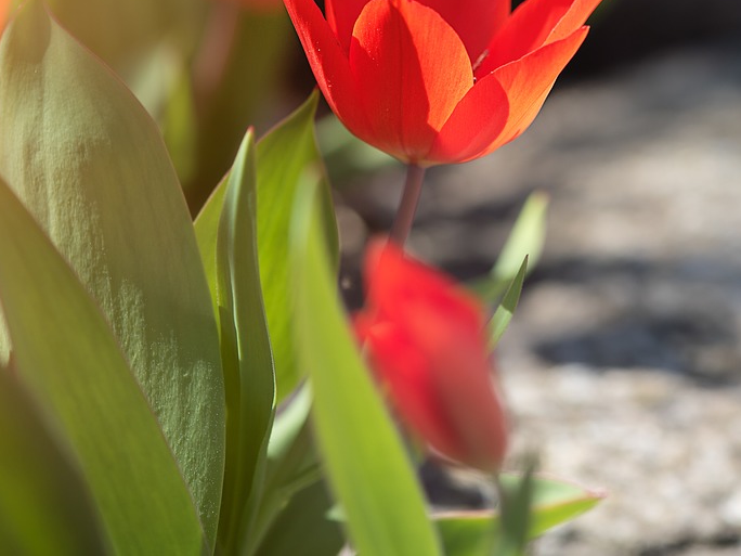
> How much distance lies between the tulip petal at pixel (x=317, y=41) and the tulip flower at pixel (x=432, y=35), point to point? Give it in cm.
2.4
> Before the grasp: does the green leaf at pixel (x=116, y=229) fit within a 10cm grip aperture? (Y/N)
Y
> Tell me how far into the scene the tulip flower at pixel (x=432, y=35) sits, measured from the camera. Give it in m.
0.394
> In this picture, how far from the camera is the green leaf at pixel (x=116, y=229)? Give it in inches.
16.4
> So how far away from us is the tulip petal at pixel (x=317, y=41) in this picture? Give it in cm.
39.8
